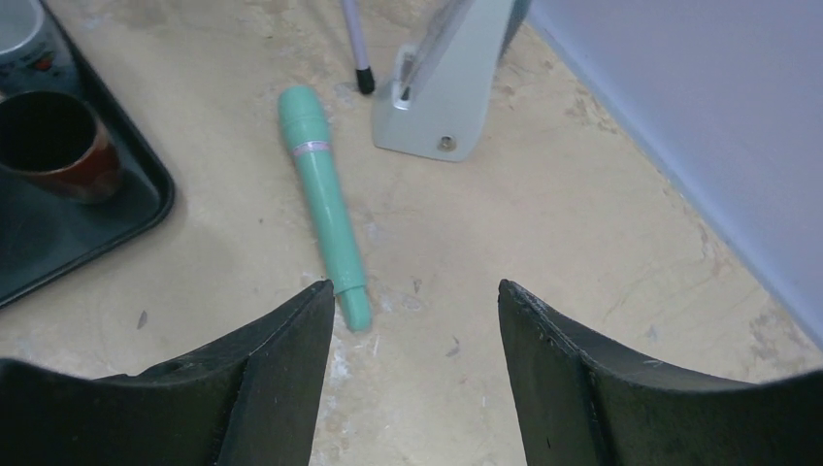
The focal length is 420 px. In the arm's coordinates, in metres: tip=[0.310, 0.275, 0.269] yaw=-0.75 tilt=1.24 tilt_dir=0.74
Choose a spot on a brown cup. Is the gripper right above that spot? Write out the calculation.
Brown cup: at (58, 152)
Where the gripper would land: (347, 380)
Offset right in the picture: about -0.246 m
Offset up in the picture: about 0.160 m
Picture right, in the arm's axes = (cos(yaw), sin(yaw)) = (cos(-0.75), sin(-0.75)) = (0.732, -0.682)
Picture up, in the arm's axes = (-sin(yaw), cos(yaw)) = (0.682, 0.732)
Move = offset right * picture right + offset up * picture up = -0.246 * (0.732, -0.682) + 0.160 * (0.682, 0.732) = (-0.071, 0.285) m
Target = tip + move = (0.310, 0.275) + (-0.071, 0.285) = (0.239, 0.560) m
Length of the move = sqrt((-0.071)^2 + 0.285^2) = 0.294 m
Lined up (within 0.02 m)? 0.294 >= 0.02, so no
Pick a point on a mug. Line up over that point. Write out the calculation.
Mug: at (38, 67)
Where the gripper would land: (347, 380)
Offset right in the picture: about -0.259 m
Offset up in the picture: about 0.212 m
Picture right, in the arm's axes = (cos(yaw), sin(yaw)) = (cos(-0.75), sin(-0.75)) = (0.732, -0.682)
Picture up, in the arm's axes = (-sin(yaw), cos(yaw)) = (0.682, 0.732)
Move = offset right * picture right + offset up * picture up = -0.259 * (0.732, -0.682) + 0.212 * (0.682, 0.732) = (-0.045, 0.332) m
Target = tip + move = (0.310, 0.275) + (-0.045, 0.332) = (0.265, 0.607) m
Length of the move = sqrt((-0.045)^2 + 0.332^2) = 0.335 m
Lined up already (within 0.02 m)? 0.335 >= 0.02, so no
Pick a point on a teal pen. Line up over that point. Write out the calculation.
Teal pen: at (304, 125)
Where the gripper would land: (347, 380)
Offset right in the picture: about -0.061 m
Offset up in the picture: about 0.217 m
Picture right, in the arm's axes = (cos(yaw), sin(yaw)) = (cos(-0.75), sin(-0.75)) = (0.732, -0.682)
Picture up, in the arm's axes = (-sin(yaw), cos(yaw)) = (0.682, 0.732)
Move = offset right * picture right + offset up * picture up = -0.061 * (0.732, -0.682) + 0.217 * (0.682, 0.732) = (0.103, 0.200) m
Target = tip + move = (0.310, 0.275) + (0.103, 0.200) = (0.413, 0.475) m
Length of the move = sqrt(0.103^2 + 0.200^2) = 0.225 m
Lined up already (within 0.02 m)? 0.225 >= 0.02, so no
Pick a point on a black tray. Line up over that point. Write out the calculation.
Black tray: at (58, 232)
Where the gripper would land: (347, 380)
Offset right in the picture: about -0.249 m
Offset up in the picture: about 0.109 m
Picture right, in the arm's axes = (cos(yaw), sin(yaw)) = (cos(-0.75), sin(-0.75)) = (0.732, -0.682)
Picture up, in the arm's axes = (-sin(yaw), cos(yaw)) = (0.682, 0.732)
Move = offset right * picture right + offset up * picture up = -0.249 * (0.732, -0.682) + 0.109 * (0.682, 0.732) = (-0.108, 0.250) m
Target = tip + move = (0.310, 0.275) + (-0.108, 0.250) = (0.202, 0.525) m
Length of the move = sqrt((-0.108)^2 + 0.250^2) = 0.272 m
Lined up already (within 0.02 m)? 0.272 >= 0.02, so no
